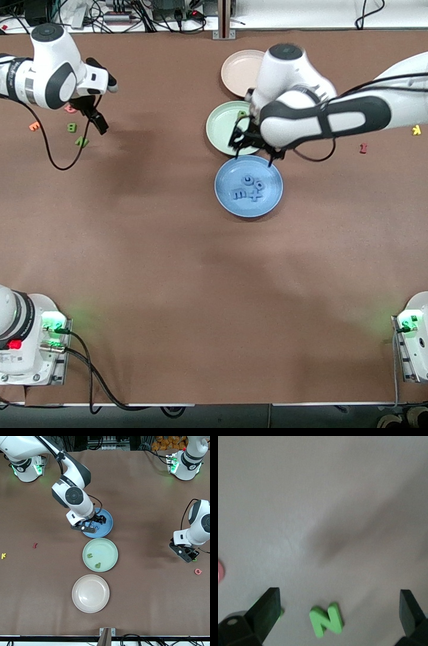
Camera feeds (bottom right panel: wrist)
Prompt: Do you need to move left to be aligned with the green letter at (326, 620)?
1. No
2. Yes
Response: 2

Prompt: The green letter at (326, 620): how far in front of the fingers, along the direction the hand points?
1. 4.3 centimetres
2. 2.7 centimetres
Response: 1

